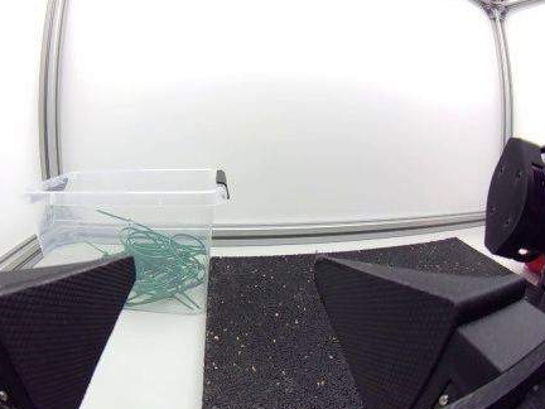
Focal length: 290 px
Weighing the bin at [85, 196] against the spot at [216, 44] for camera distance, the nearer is the bin at [85, 196].
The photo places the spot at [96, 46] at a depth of 475mm.
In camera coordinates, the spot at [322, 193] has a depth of 666mm.
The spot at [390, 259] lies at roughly 526mm from the camera.
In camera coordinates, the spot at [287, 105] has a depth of 598mm.
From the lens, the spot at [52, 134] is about 473mm away.
